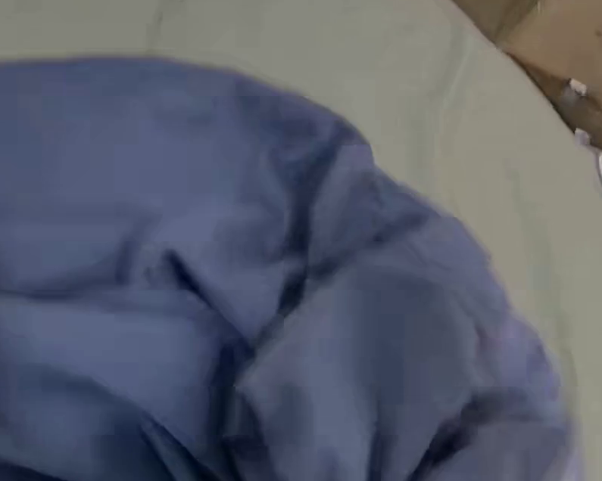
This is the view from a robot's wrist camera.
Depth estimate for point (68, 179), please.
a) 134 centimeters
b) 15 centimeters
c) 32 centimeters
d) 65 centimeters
b
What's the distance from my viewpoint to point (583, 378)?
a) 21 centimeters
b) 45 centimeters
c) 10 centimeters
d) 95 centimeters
a
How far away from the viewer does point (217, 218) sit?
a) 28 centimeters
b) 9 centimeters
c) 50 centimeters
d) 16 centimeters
d
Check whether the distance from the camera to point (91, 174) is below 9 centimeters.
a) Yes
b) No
b
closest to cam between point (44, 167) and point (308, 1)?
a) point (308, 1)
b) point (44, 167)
b
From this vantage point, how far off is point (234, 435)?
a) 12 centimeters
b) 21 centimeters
a
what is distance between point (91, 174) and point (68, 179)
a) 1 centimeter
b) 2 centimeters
a
